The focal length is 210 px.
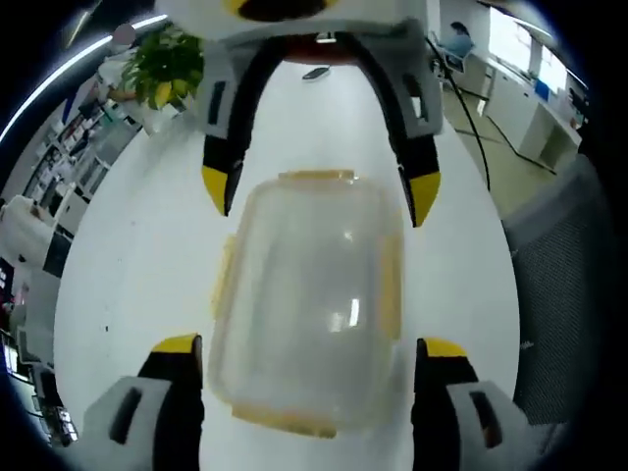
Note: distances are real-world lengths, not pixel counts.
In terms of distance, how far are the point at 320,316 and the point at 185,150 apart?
1.435 feet

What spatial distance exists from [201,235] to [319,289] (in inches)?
6.57

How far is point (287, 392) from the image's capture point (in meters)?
0.149

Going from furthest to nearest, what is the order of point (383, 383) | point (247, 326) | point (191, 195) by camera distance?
point (191, 195) > point (247, 326) > point (383, 383)

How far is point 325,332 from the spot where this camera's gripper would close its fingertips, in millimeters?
57

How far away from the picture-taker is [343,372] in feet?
0.498

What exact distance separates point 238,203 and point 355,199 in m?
0.147

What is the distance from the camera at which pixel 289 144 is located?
0.974 ft

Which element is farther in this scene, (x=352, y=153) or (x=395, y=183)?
(x=352, y=153)

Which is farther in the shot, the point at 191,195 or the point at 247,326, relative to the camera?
the point at 191,195

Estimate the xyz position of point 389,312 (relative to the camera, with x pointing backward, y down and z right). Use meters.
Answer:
(-0.170, 0.062, 0.070)

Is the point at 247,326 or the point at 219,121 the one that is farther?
the point at 247,326

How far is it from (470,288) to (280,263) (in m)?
0.202

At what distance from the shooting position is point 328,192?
240mm

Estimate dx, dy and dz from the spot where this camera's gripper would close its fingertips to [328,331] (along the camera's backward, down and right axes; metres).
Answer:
(-0.047, 0.027, 0.017)

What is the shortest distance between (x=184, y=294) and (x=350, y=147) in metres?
0.294

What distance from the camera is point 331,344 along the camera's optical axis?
0.165 meters

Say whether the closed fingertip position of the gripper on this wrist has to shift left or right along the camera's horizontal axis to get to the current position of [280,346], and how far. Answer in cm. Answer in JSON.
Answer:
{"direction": "left", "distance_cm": 2.6}

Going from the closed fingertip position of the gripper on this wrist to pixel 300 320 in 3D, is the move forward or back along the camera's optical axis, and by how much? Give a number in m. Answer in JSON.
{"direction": "forward", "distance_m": 0.055}

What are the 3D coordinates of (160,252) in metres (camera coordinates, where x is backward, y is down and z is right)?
(-0.245, 0.014, -0.220)

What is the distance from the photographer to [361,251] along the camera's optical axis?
0.659ft

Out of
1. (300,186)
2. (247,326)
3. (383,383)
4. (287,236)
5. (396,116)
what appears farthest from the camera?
(300,186)

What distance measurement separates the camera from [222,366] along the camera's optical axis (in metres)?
0.166

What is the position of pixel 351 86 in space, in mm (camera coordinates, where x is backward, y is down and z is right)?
(-389, -376, 97)

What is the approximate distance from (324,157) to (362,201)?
9.3 centimetres

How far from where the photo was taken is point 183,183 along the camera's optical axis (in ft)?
1.009

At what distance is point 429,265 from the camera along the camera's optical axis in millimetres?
183
